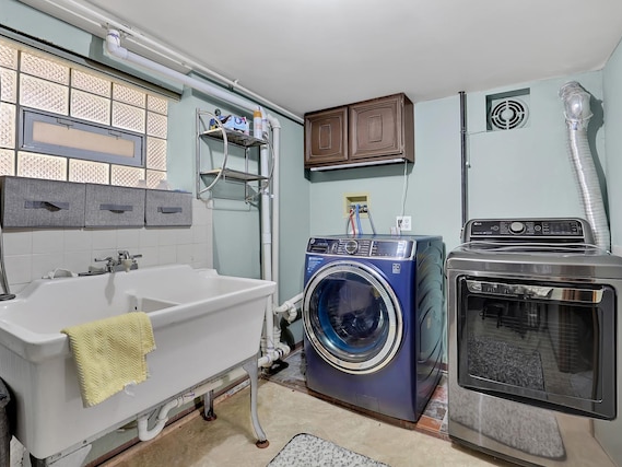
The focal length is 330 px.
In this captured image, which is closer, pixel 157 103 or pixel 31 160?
pixel 31 160

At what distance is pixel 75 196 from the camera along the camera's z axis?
1478 mm

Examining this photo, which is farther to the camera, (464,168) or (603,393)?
(464,168)

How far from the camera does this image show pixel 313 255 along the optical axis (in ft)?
7.26

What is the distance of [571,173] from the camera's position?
225 cm

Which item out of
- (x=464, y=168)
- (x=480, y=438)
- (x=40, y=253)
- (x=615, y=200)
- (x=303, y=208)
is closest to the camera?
(x=40, y=253)

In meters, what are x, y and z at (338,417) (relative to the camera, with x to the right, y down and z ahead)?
(0.17, 1.12, 2.01)

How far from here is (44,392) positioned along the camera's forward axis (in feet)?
3.00

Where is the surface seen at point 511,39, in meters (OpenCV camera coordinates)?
(1.10, -1.06, 1.82)

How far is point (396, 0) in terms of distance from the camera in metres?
1.50

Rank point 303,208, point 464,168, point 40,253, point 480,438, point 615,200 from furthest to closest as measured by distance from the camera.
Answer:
point 303,208 → point 464,168 → point 615,200 → point 480,438 → point 40,253

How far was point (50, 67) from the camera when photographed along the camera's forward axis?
1620 mm

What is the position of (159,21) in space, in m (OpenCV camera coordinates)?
(-0.76, -1.06, 1.61)

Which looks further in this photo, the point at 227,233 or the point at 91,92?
the point at 227,233

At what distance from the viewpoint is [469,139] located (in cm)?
258

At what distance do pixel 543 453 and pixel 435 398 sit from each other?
75cm

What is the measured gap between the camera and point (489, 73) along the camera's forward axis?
7.39ft

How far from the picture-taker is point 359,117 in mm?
2724

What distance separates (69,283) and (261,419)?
1.31m

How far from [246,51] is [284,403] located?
2.20m

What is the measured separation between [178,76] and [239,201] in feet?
3.05

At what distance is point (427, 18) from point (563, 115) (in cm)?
133

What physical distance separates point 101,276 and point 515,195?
8.75ft
